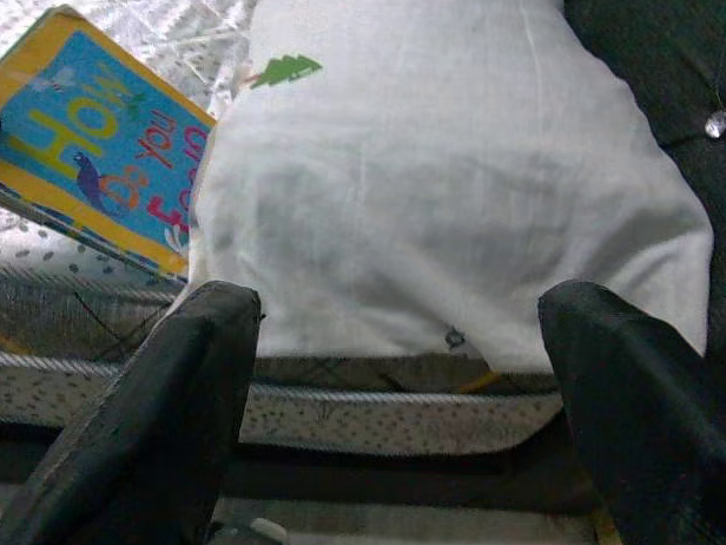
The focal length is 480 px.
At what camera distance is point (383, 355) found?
1.101 feet

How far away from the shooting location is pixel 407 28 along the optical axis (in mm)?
317

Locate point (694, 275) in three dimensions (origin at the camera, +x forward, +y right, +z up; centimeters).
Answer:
(29.1, 20.4, -0.2)

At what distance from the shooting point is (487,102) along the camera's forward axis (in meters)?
0.290

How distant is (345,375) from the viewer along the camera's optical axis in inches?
13.93

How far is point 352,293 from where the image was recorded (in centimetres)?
31.9

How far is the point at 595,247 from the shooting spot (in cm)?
29.6

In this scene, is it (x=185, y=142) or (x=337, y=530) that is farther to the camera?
(x=337, y=530)

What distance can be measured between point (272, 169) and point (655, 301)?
25.5cm

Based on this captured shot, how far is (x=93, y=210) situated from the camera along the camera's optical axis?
0.301 metres

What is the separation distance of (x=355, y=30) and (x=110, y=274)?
0.240m

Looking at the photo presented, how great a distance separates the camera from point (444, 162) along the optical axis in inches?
11.09

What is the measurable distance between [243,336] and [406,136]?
0.220m

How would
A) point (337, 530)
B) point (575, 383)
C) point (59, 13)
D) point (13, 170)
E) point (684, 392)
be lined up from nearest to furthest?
1. point (684, 392)
2. point (575, 383)
3. point (13, 170)
4. point (59, 13)
5. point (337, 530)

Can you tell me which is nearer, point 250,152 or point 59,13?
point 250,152

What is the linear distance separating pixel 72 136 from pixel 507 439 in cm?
44.1

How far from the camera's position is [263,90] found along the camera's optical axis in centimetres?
30.1

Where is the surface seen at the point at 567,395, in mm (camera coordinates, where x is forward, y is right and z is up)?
(94, 40, -24)

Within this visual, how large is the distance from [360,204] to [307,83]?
3.35 inches

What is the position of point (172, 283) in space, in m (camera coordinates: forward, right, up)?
(0.326, -0.130, -0.008)

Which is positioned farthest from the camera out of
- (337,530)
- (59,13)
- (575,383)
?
(337,530)

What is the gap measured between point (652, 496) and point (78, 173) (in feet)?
1.097
